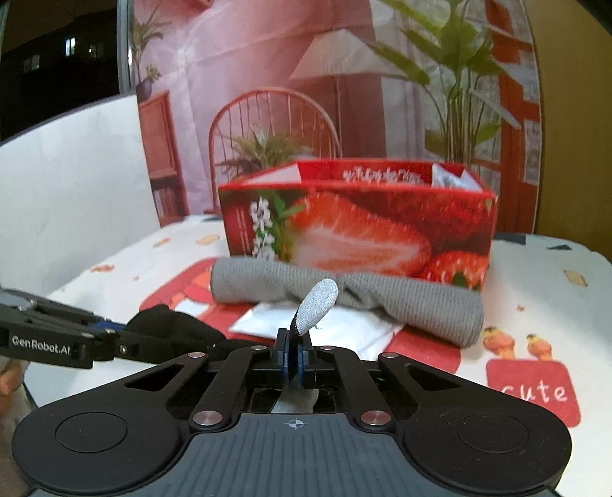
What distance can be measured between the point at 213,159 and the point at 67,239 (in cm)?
77.1

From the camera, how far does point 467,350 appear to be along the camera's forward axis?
8.64 inches

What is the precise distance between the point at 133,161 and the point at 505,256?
1330 mm

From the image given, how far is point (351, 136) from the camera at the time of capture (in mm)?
630

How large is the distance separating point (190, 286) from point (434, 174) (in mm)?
384

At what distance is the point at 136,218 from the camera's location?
112.2cm

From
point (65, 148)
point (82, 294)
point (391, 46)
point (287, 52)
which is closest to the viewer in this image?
point (82, 294)

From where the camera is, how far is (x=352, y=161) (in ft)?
1.53

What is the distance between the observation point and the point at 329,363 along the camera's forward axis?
9.3cm

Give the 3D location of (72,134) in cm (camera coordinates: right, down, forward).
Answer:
(-95.9, -56.9, 85.2)

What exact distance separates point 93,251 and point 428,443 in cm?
136.2

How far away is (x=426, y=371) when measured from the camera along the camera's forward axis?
7.5 centimetres

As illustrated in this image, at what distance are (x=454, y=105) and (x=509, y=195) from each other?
9.61 inches

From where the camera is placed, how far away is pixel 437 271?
25.9 centimetres

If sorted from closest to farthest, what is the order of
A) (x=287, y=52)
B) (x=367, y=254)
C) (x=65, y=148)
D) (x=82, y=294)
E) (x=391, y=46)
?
(x=367, y=254)
(x=82, y=294)
(x=391, y=46)
(x=287, y=52)
(x=65, y=148)

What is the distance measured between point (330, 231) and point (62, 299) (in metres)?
0.47

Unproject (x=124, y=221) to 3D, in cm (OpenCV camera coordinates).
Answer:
(-76.2, -19.8, 110.3)

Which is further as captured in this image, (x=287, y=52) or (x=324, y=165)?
(x=287, y=52)

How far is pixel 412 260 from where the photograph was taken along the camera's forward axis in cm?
26.7

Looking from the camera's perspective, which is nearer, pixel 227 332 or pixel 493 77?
pixel 227 332

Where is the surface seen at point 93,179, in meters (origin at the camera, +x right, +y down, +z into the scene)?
(-0.873, -0.376, 0.970)

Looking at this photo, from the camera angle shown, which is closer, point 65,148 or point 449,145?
point 449,145

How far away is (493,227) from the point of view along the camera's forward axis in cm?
21.5
